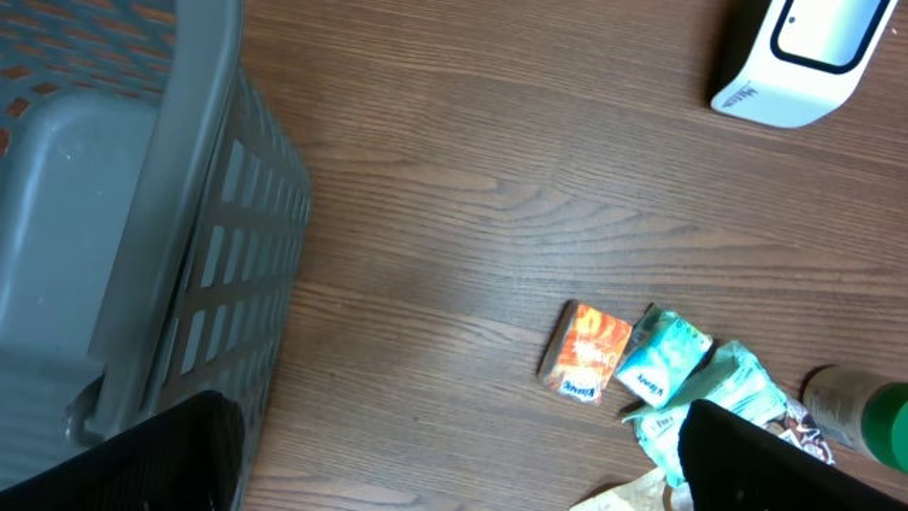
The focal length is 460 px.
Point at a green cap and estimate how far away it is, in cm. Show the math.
Location: (887, 406)
Edges: (885, 386), (885, 463)
Size in pixels = 463 - 386 = 77 px
True size ~ 5.5 cm
Depth = focal length * true size / size in pixels = 460 * 5.5 / 77 = 32.9 cm
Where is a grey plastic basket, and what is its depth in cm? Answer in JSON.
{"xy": [156, 179], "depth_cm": 11.6}
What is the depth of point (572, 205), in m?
0.409
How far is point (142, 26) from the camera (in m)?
0.251
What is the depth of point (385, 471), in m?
0.400
